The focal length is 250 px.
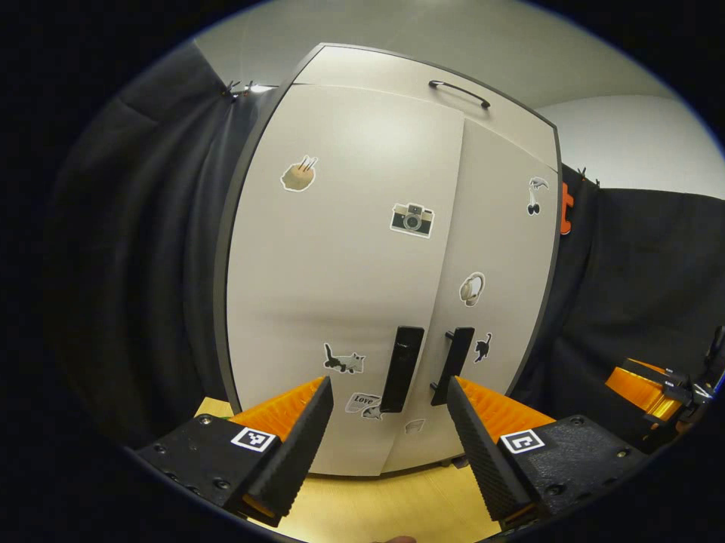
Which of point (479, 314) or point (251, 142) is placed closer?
point (251, 142)

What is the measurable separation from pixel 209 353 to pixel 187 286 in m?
0.277

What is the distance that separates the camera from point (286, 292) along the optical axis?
261 mm

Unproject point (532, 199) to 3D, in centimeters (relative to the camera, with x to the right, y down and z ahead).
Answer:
(28.8, -14.5, 32.3)

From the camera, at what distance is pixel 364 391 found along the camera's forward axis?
0.992ft

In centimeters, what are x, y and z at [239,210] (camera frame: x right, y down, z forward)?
(-14.0, -7.6, 23.8)

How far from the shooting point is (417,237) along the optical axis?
0.282m

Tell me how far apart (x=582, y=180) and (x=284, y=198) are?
1.567m

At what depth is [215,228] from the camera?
685 mm

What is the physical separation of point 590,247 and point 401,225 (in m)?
1.232

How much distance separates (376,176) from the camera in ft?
0.859

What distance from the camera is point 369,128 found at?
25.2cm

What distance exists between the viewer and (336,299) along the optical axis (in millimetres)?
274

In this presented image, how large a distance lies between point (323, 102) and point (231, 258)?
24.4 centimetres

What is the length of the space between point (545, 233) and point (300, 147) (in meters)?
0.423

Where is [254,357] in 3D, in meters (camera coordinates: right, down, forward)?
(-0.138, 0.119, 0.264)

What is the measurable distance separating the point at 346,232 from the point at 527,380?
46.93 inches

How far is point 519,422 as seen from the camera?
70mm

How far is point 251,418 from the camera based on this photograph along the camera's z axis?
85 mm
